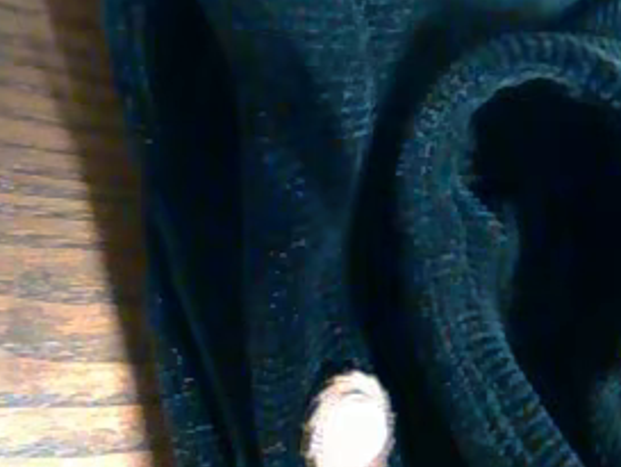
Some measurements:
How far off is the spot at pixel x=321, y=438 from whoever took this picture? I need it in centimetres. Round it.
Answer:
approximately 14 cm
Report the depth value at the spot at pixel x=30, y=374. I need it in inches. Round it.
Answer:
approximately 6 in
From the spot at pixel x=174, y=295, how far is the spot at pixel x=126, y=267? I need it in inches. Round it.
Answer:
approximately 1 in
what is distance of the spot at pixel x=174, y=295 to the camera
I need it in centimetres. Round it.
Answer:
approximately 15 cm
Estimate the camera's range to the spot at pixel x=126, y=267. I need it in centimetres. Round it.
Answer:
approximately 17 cm
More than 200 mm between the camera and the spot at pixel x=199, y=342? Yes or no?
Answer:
no
